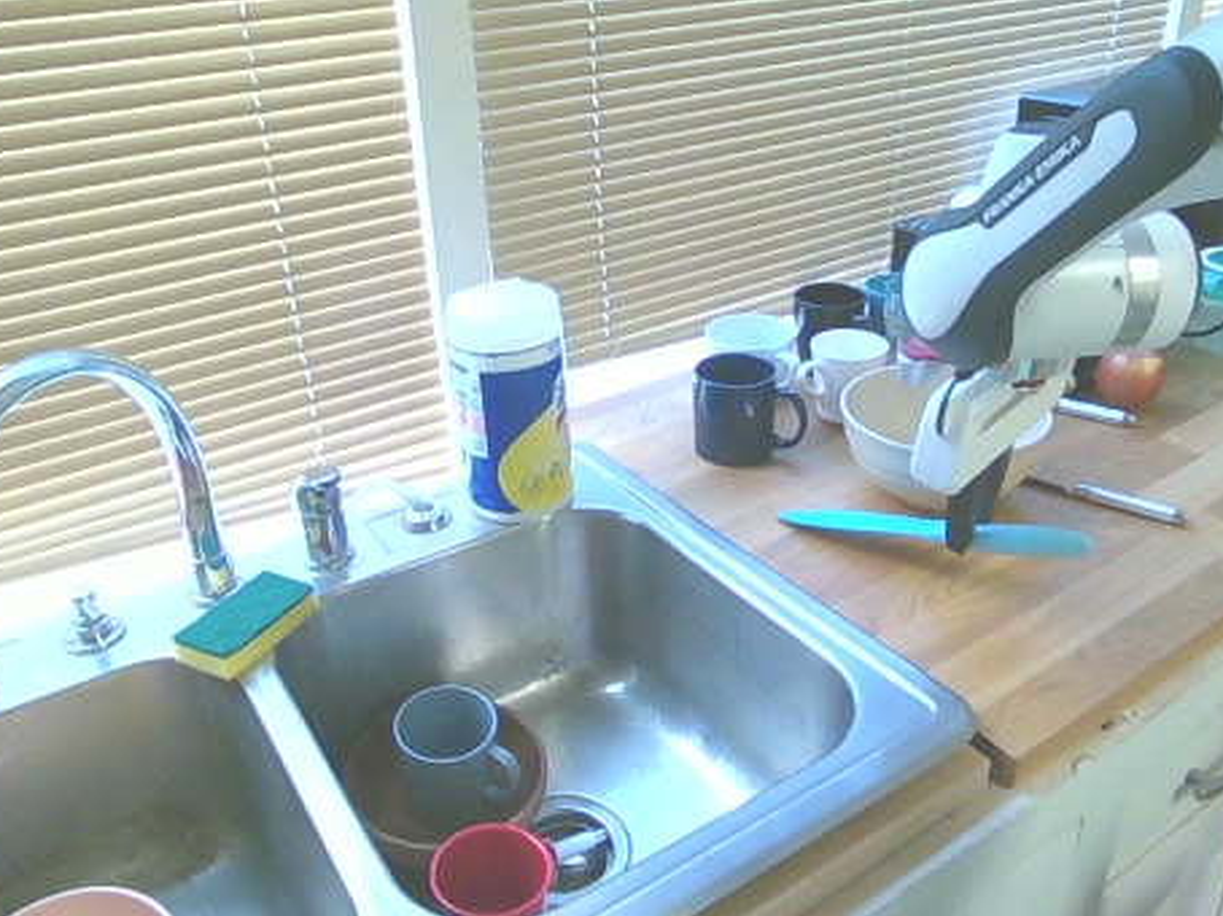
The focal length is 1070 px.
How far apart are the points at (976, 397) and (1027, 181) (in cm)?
21.9
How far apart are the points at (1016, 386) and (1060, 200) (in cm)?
26.1
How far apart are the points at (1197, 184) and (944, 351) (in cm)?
18.3
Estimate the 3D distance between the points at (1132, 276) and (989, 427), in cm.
18.1
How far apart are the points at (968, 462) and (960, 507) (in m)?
0.10
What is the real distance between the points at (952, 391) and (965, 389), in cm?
1.9
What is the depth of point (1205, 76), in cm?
48.8
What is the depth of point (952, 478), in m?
0.76
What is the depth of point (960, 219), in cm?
63.9
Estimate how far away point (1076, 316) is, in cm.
63.9
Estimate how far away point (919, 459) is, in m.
0.77
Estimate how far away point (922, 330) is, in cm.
66.7
